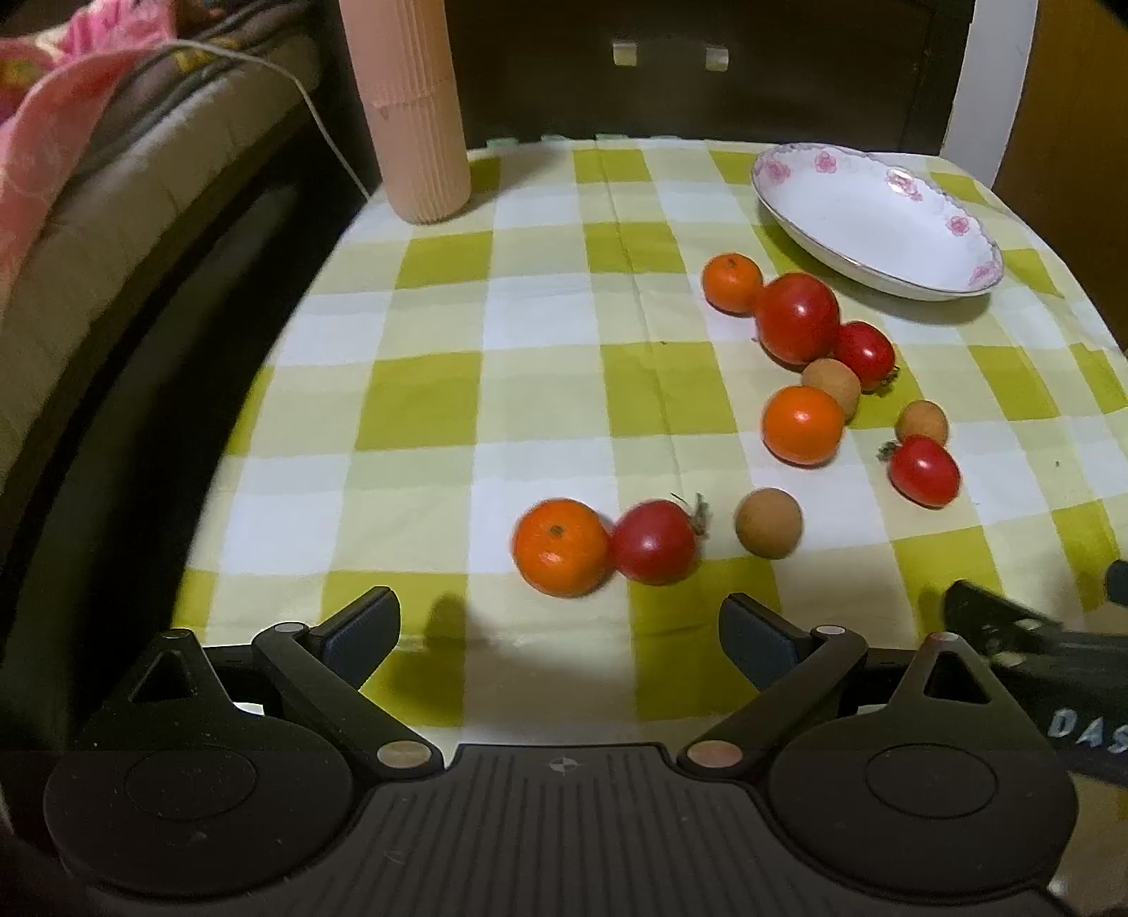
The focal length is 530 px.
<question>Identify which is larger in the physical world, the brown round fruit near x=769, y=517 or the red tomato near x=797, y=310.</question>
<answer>red tomato</answer>
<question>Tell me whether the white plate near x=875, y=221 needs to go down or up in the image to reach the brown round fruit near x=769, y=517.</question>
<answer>down</answer>
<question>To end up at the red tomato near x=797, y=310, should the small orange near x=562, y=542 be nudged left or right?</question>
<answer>right</answer>
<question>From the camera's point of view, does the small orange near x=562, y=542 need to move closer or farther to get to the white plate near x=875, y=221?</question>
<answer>farther</answer>
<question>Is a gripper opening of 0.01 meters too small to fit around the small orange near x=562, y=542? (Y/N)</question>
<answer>Y.</answer>
